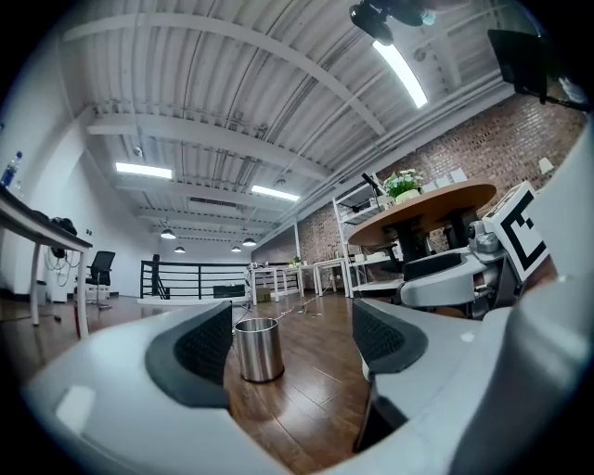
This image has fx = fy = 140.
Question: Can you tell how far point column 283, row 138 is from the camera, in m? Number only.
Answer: 2.39

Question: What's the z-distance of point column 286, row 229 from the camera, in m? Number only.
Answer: 5.60

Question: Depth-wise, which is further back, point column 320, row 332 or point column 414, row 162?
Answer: point column 414, row 162

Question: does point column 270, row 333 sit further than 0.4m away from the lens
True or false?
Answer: True

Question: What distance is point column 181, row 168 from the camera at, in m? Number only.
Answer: 2.45

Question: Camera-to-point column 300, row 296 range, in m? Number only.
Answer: 3.27

